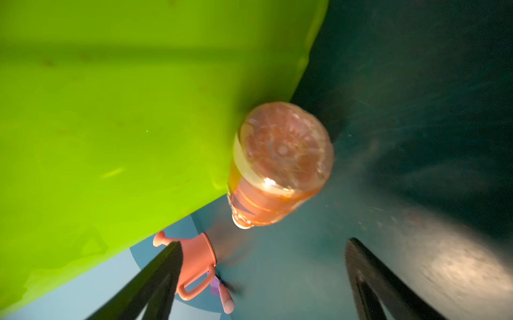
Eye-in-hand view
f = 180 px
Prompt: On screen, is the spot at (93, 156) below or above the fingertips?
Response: above

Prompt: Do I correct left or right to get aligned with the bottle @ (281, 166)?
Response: right

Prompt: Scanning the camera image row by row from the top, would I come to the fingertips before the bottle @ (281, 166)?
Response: no

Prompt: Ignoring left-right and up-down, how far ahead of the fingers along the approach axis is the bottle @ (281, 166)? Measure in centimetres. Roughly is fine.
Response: 2

